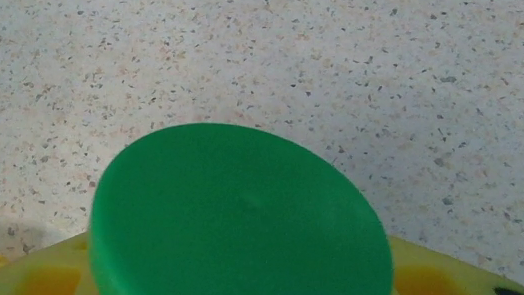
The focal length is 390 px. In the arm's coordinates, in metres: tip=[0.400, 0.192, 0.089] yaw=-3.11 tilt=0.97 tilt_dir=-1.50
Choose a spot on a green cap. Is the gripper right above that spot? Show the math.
Green cap: at (230, 234)
Spot straight below the gripper: (234, 248)
Gap right in the picture ≈ 0.002 m
Gap up in the picture ≈ -0.006 m, ignoring height (the point only appears above the landing spot because of the viewpoint)
Picture right, in the arm's axes = (cos(yaw), sin(yaw)) = (cos(-3.11), sin(-3.11)) = (-1.000, -0.032)
Picture up, in the arm's axes = (-sin(yaw), cos(yaw)) = (0.032, -1.000)
Move = gap right × picture right + gap up × picture up = 0.002 × (-1.000, -0.032) + (-0.006) × (0.032, -1.000) = (-0.002, 0.006) m
New position = tip + move = (0.400, 0.192) + (-0.002, 0.006) = (0.398, 0.198) m
Length of the move = √((-0.002)² + 0.006²) = 0.006 m
Lined up (within 0.02 m)? 0.006 < 0.02, so yes
